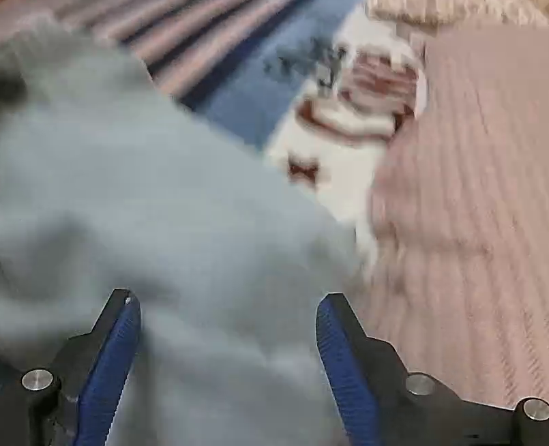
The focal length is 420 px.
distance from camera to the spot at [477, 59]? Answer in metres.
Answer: 0.365 m
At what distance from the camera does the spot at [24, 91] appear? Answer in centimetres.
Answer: 20.6 cm
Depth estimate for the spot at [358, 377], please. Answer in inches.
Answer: 3.3 in
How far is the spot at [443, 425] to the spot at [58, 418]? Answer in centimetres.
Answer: 6.9 cm
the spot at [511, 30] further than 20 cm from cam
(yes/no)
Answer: Yes
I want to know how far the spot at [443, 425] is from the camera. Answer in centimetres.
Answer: 6.5 cm
